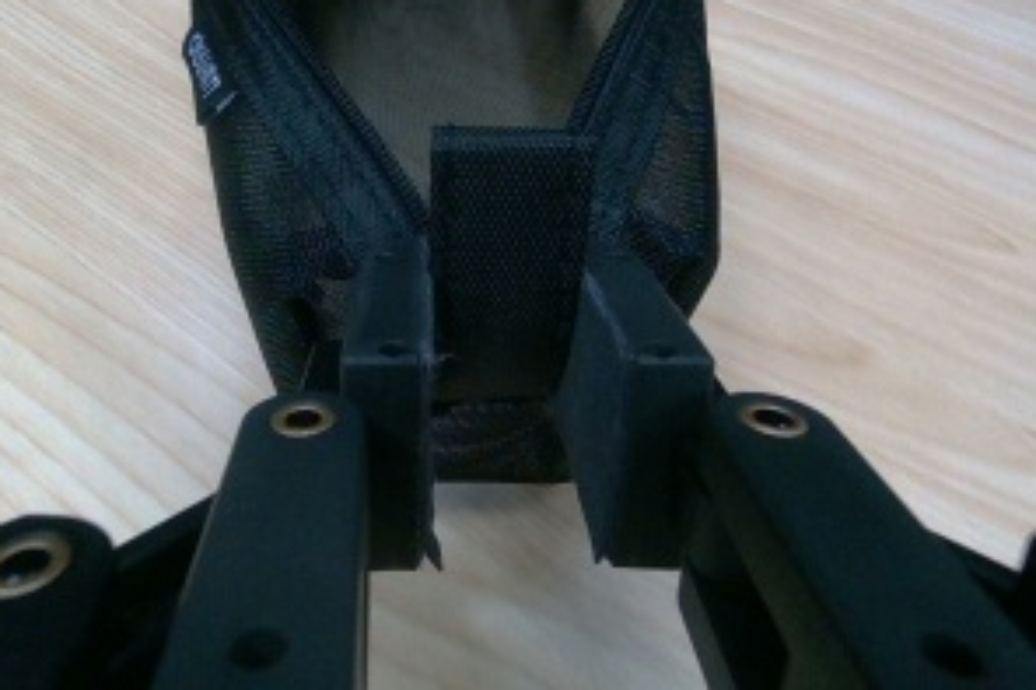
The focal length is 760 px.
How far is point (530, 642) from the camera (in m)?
0.139
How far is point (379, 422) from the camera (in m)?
0.075
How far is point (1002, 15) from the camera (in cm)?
28.1
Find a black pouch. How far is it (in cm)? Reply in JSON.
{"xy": [449, 50], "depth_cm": 24.0}
